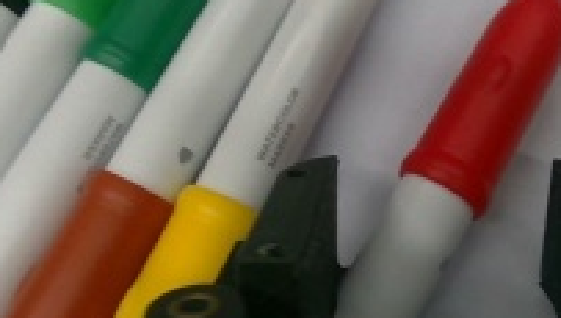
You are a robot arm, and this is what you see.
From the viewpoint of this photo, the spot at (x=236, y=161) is 4 in away.
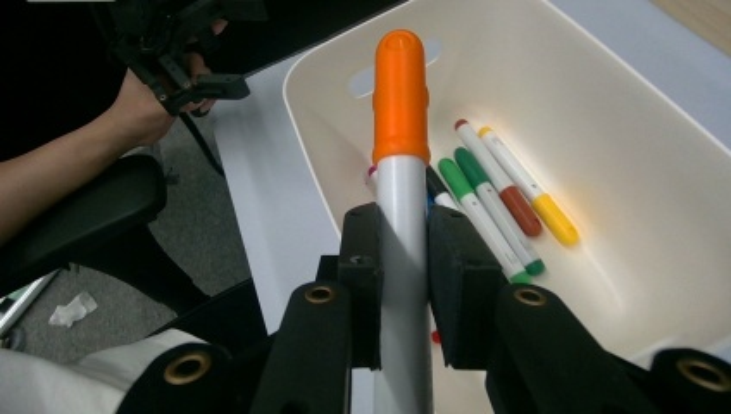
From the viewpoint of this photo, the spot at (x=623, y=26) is 16 in away.
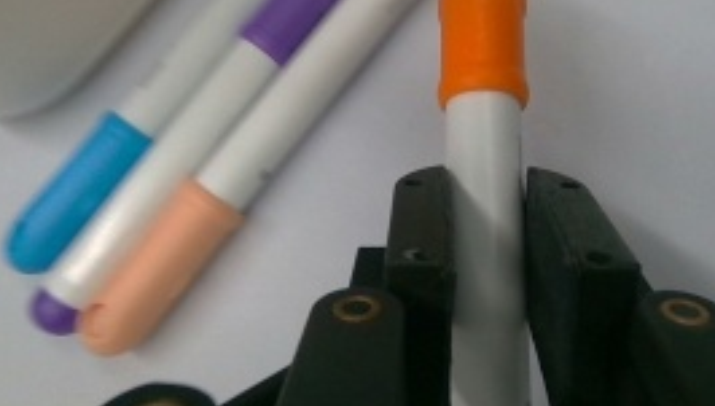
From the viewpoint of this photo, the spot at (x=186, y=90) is 6 in away.
